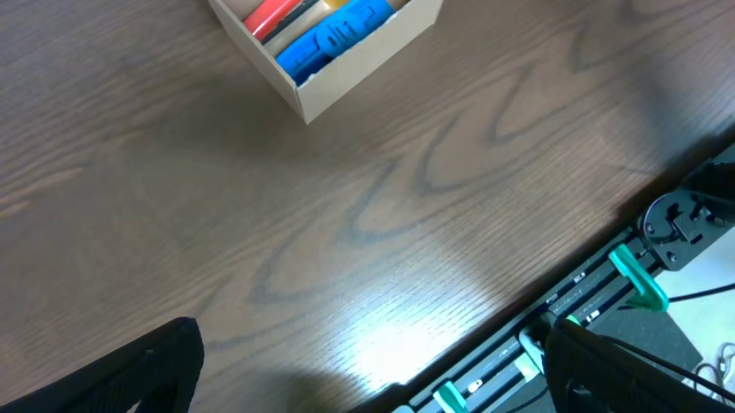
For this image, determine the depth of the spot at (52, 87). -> 39.7 centimeters
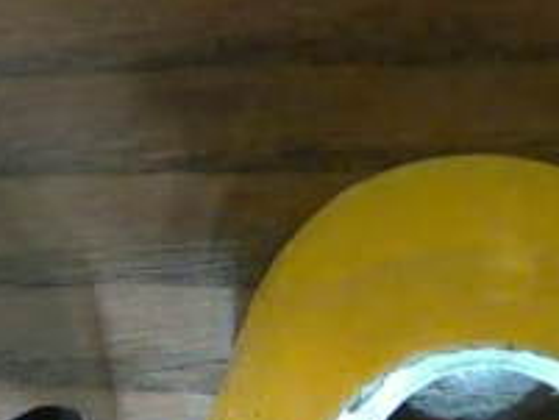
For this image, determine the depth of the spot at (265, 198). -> 9.6 centimeters
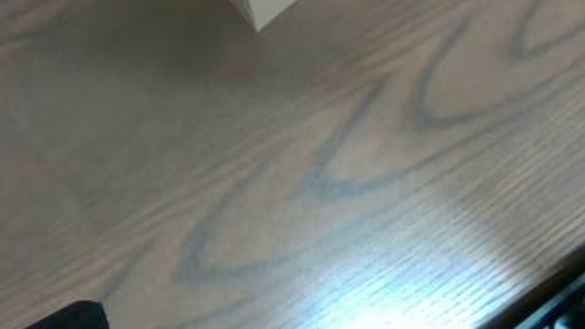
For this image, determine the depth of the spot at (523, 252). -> 38.8 centimeters
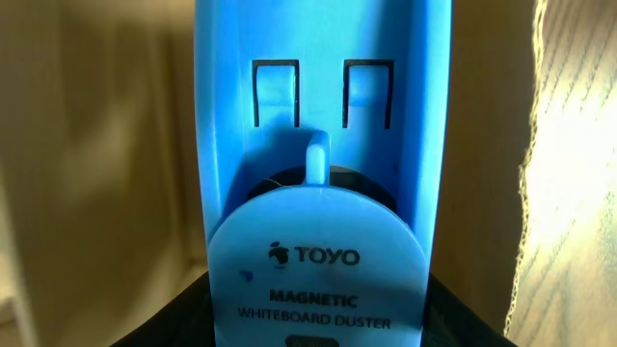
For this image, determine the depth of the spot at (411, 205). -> 6.9 centimeters
